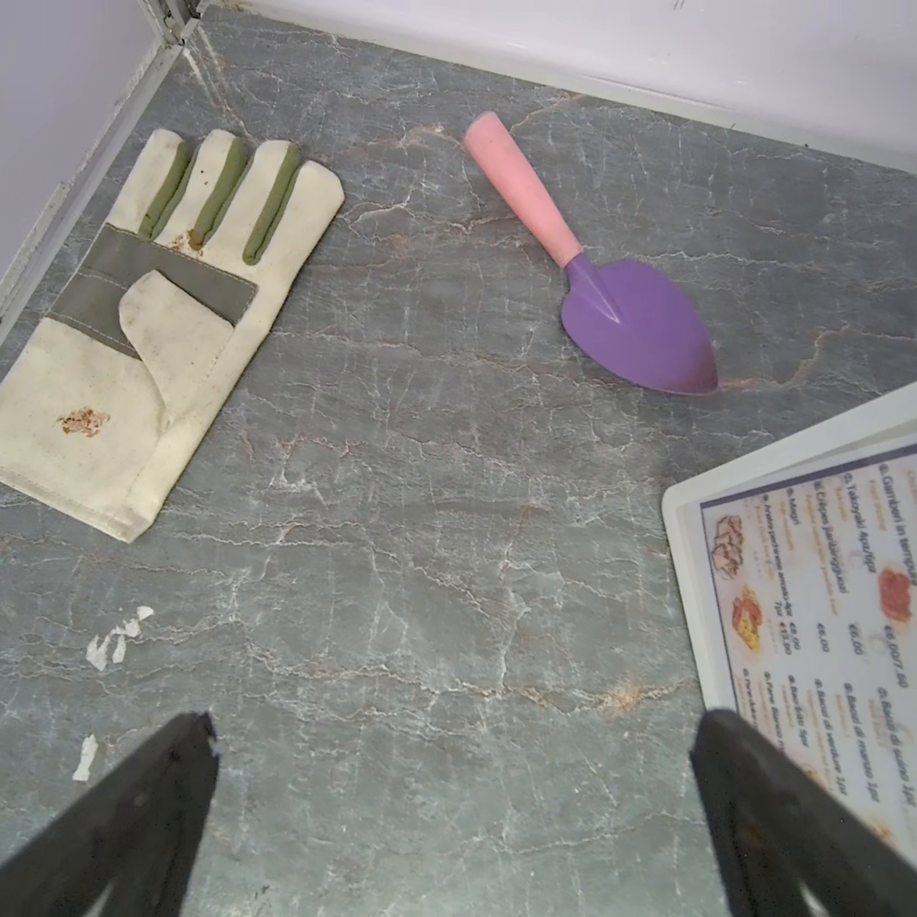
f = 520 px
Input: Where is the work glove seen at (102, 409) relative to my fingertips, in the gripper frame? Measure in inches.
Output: 8.1 inches left, then 1.2 inches down, then 8.9 inches forward.
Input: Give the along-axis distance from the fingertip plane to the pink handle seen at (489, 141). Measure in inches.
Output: 12.0 inches.
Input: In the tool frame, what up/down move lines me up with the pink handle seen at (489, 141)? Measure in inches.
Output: 4.1 inches up.
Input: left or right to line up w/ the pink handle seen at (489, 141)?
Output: Right.
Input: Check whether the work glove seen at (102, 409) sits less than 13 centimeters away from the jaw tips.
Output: Nope.
